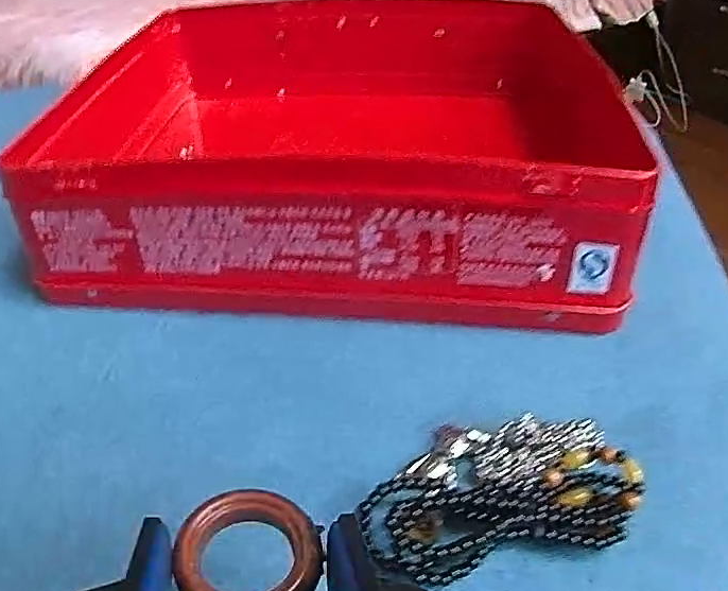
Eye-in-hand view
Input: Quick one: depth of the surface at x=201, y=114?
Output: 40.1 centimetres
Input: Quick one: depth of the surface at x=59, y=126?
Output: 26.1 centimetres
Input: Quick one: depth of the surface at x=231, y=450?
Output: 19.4 centimetres
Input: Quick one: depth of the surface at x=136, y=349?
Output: 23.0 centimetres
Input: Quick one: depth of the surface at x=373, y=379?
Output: 21.8 centimetres
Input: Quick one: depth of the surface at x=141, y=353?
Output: 22.8 centimetres
